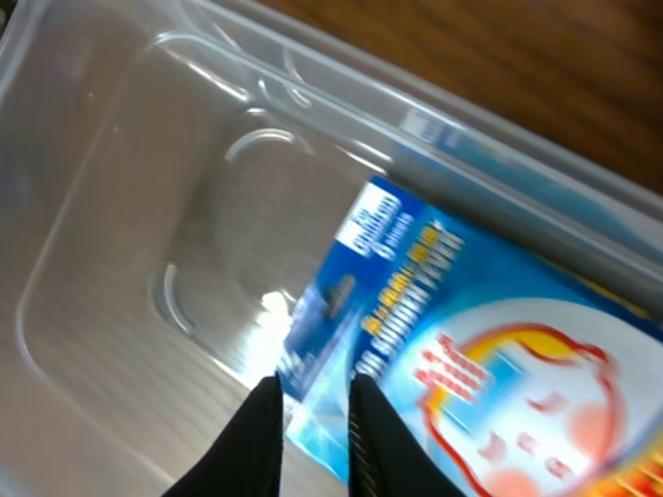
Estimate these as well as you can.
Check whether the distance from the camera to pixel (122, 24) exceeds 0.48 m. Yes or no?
No
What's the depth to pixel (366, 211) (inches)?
6.6 in
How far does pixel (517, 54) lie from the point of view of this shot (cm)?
17.3 cm
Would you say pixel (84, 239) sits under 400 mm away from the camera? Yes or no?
Yes
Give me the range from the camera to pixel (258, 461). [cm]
6.2 cm
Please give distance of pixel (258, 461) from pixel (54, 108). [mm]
225 mm
